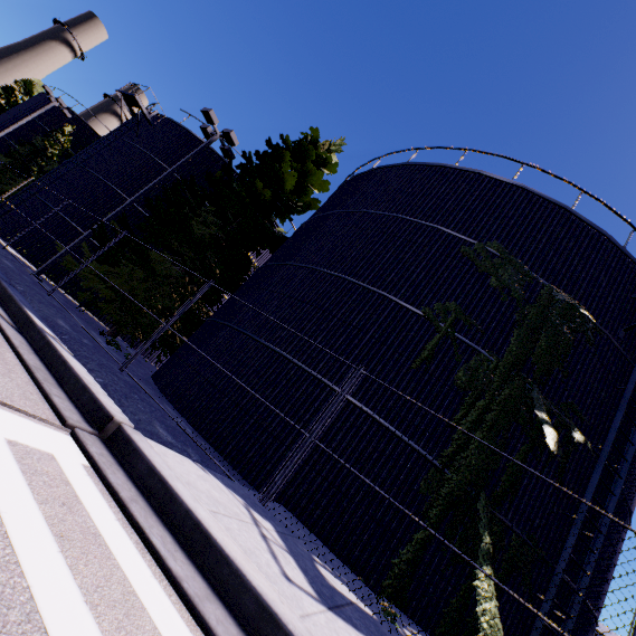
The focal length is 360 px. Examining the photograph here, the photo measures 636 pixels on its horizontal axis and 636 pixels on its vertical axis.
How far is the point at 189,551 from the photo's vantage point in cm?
298

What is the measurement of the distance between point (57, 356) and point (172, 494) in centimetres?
277

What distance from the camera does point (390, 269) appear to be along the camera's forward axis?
10837mm

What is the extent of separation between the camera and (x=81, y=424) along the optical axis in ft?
12.2

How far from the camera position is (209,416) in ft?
31.6

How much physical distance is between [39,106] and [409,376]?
146 feet

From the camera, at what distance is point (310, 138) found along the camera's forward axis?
2009 centimetres

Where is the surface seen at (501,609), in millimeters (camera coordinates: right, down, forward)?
(3985, 6310, 7863)

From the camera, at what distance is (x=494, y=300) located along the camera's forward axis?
1001 cm

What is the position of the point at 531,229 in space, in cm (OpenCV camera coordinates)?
(670, -278, 1101)

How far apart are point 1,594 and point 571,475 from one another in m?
11.2

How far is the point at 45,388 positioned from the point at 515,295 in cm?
1055

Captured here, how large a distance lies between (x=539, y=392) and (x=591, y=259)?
16.3 ft

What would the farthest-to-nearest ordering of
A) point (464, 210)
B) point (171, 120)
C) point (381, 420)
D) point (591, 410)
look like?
1. point (171, 120)
2. point (464, 210)
3. point (591, 410)
4. point (381, 420)

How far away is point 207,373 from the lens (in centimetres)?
1075

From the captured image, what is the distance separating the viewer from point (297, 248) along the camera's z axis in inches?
539

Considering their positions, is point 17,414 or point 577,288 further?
point 577,288

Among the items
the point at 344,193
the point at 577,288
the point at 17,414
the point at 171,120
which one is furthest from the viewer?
the point at 171,120

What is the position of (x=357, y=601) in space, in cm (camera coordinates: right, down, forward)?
(54, 388, 500)

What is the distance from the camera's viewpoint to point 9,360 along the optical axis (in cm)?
404

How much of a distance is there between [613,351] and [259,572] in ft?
38.3

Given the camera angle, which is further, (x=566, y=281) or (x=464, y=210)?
(x=464, y=210)

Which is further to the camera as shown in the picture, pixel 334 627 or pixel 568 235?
pixel 568 235
